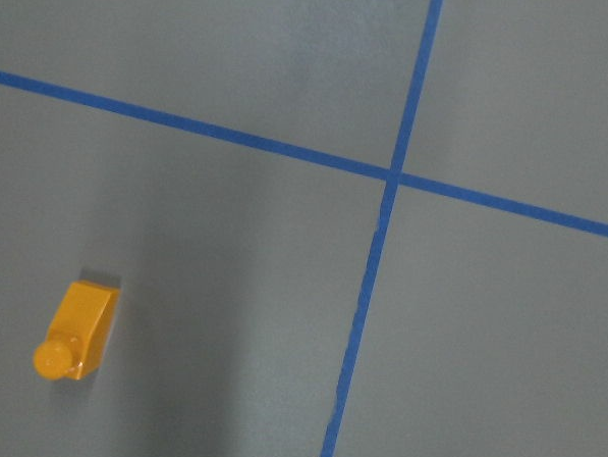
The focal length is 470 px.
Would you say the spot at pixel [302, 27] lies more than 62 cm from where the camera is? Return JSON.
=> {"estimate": false}
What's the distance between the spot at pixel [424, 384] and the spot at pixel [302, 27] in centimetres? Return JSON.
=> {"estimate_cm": 30.7}
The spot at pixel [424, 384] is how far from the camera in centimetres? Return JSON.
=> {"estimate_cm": 38.4}
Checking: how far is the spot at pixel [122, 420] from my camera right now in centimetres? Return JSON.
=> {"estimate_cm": 37.5}
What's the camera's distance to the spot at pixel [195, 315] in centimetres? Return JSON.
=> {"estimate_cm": 37.8}
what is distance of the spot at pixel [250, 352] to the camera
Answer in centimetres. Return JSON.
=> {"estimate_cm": 37.9}
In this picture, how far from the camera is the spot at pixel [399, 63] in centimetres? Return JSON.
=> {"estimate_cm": 38.5}
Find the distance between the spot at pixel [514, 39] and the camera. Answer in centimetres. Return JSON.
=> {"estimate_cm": 38.9}
